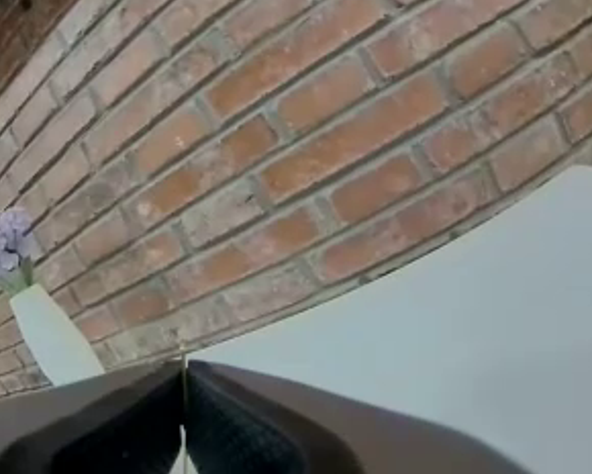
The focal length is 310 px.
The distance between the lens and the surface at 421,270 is 366 millimeters.
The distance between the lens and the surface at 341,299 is 397 millimeters.
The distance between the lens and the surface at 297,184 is 370 millimeters.
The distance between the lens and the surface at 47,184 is 377 millimeters.
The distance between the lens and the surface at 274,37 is 320 millimeters.
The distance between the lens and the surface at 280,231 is 387 millimeters.
